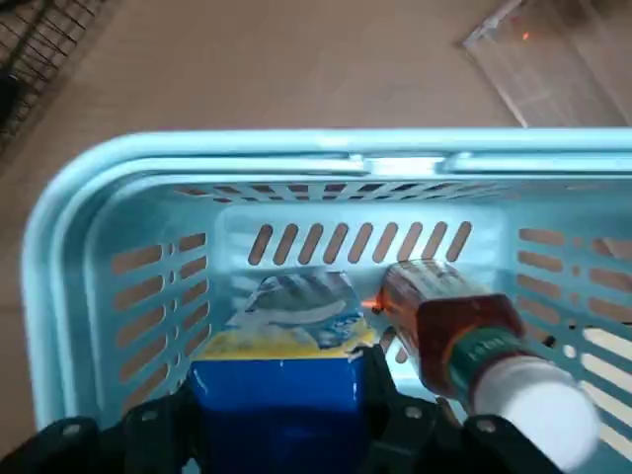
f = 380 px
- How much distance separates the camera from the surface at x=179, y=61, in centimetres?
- I'd estimate 31.7 centimetres.
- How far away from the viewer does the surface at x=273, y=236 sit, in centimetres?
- Close to 33.2 centimetres.
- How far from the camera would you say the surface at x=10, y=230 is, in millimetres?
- It's roughly 332 millimetres from the lens.
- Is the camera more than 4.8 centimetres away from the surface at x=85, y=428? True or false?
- true
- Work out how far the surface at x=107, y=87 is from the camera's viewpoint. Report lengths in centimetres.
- Roughly 31.9 centimetres from the viewpoint.
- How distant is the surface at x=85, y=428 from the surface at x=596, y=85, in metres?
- They're about 0.414 metres apart.
